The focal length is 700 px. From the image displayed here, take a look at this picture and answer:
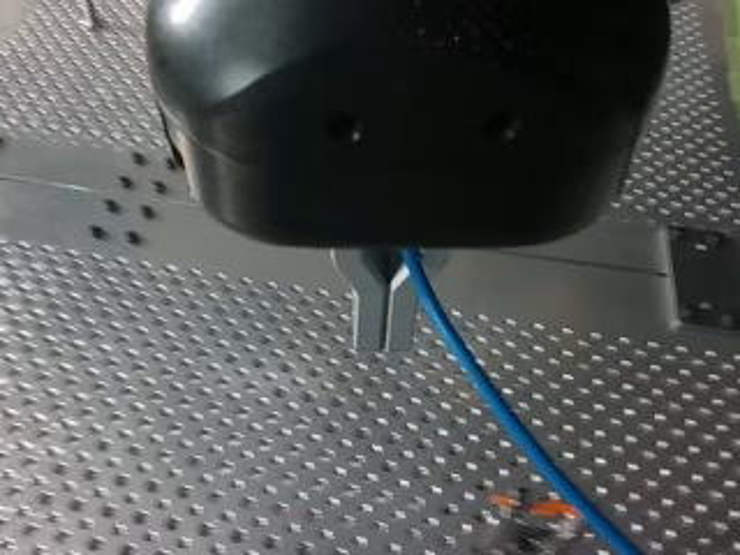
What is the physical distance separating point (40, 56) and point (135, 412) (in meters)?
0.437

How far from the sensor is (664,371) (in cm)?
49.9

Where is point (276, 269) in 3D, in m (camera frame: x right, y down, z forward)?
(-0.072, -0.006, 0.539)

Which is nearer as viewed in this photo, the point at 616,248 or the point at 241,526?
the point at 241,526

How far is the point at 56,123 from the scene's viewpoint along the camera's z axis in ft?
2.089

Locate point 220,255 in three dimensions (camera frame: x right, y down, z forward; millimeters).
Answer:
(-117, -17, 545)

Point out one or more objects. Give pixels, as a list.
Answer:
- blue cable (500, 410)

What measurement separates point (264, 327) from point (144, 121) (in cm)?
26.5

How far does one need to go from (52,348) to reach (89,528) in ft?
0.452

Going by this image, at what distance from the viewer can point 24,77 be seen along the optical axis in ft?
2.228

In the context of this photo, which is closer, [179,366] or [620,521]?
[620,521]

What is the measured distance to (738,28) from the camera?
791 millimetres

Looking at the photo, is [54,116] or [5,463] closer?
[5,463]

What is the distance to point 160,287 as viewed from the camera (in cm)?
52.2

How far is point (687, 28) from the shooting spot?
0.784 metres

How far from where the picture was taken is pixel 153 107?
658 mm

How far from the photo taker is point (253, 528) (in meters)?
0.410

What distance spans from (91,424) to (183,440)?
0.204ft
